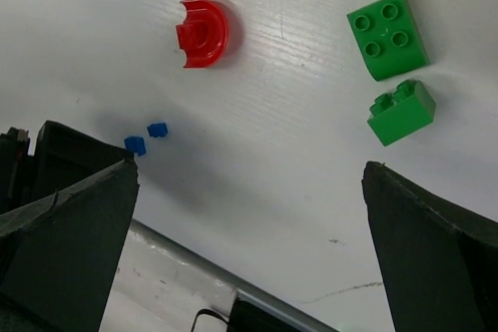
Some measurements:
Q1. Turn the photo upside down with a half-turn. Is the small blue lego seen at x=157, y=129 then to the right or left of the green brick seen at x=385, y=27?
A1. right

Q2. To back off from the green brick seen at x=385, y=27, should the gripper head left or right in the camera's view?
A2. left

